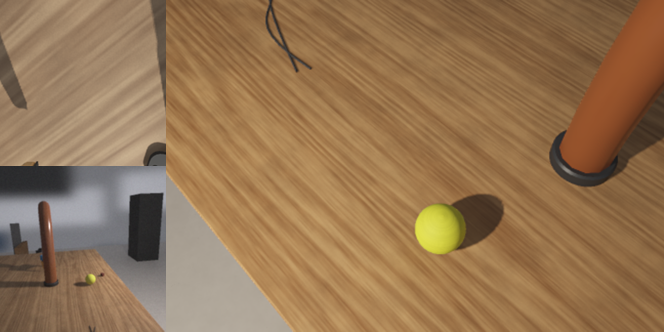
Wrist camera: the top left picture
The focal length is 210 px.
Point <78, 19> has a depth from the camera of 5 inches.
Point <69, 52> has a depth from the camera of 5 inches.
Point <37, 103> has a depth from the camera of 5 inches.
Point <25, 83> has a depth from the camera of 5 inches.
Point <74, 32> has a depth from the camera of 5 inches.
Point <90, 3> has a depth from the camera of 4 inches.
